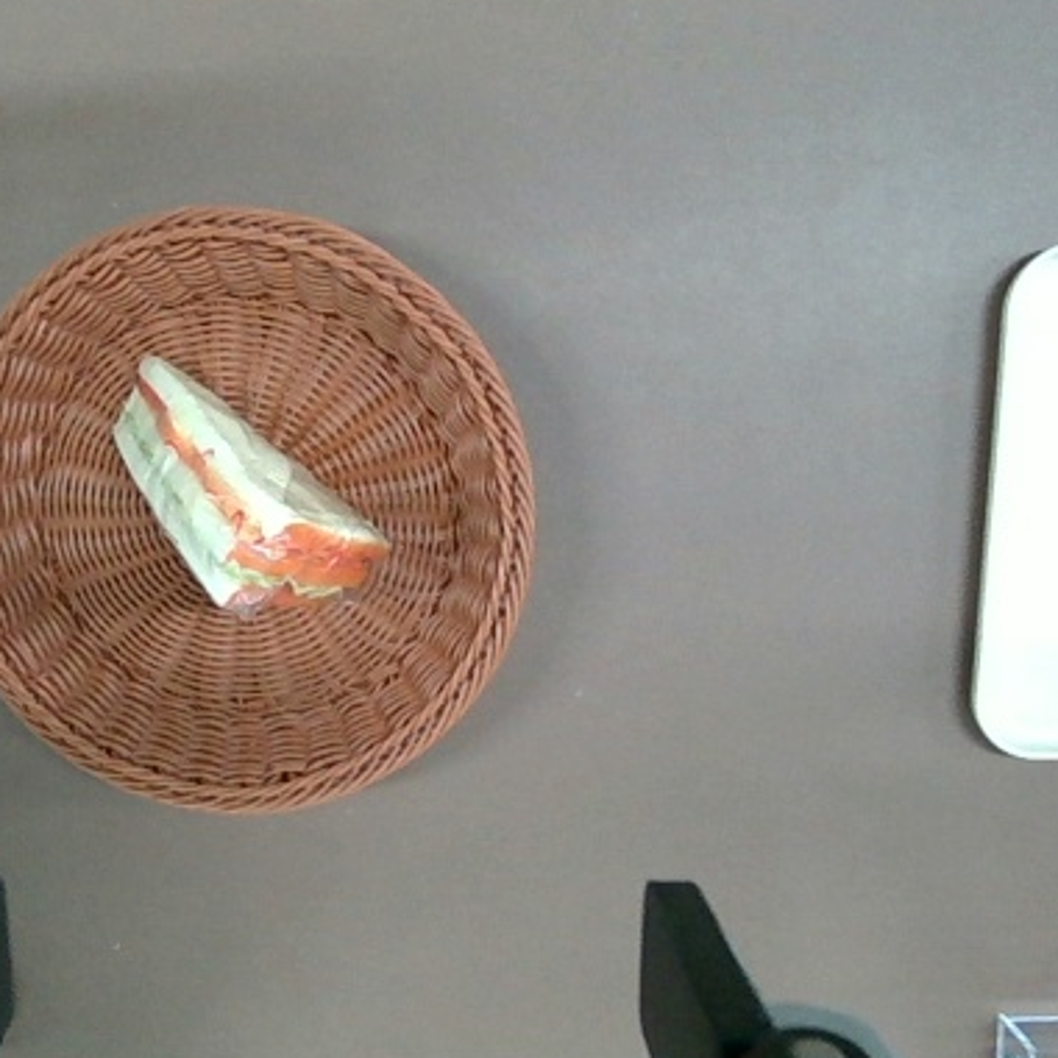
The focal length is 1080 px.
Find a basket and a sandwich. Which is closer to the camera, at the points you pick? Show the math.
Basket: pixel (43, 374), depth ≈ 53.5 cm
Sandwich: pixel (243, 491), depth ≈ 45.5 cm
Depths: 45.5 < 53.5
Closer to the camera: sandwich
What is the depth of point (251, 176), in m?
0.55
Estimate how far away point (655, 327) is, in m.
0.55
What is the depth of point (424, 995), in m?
0.61
